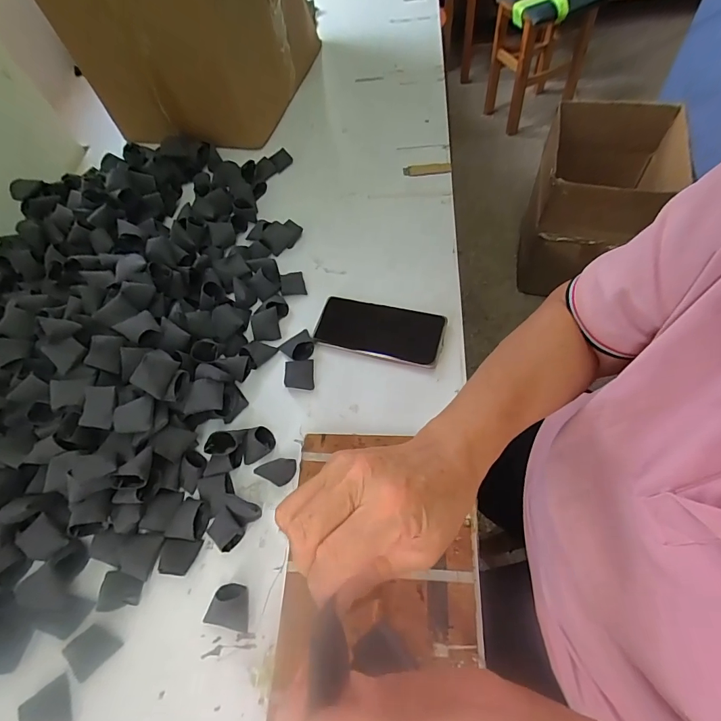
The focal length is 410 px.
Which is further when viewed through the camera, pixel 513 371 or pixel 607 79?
pixel 607 79

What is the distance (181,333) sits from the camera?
500mm

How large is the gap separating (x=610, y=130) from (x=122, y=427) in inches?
56.70

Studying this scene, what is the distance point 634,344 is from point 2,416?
629 millimetres

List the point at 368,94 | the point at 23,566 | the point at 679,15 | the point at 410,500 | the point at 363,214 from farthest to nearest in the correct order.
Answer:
the point at 679,15
the point at 368,94
the point at 363,214
the point at 23,566
the point at 410,500

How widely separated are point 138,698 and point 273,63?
3.063ft

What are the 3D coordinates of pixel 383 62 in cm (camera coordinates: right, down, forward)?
(4.7, -57.9, 81.0)

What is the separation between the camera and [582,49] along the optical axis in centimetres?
181.0

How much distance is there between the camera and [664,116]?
3.911 ft

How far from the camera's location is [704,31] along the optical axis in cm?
109.0

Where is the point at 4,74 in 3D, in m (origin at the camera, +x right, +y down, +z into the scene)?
(-0.554, -0.446, 0.661)

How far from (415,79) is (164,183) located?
51.5 centimetres

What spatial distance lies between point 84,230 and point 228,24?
39.3 centimetres

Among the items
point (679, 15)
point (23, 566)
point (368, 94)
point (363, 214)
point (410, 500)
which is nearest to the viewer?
point (410, 500)

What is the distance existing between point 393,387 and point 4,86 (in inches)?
30.64

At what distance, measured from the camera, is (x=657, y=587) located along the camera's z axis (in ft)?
0.806

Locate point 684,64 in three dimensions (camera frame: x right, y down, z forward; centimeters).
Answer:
(90.2, -82.2, 114.1)

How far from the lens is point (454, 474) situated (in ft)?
0.709

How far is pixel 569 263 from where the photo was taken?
1.260 metres

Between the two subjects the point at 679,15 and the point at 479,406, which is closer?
the point at 479,406

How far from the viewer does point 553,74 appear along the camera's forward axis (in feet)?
5.928

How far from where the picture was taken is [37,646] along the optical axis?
397mm

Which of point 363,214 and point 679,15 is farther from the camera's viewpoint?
point 679,15
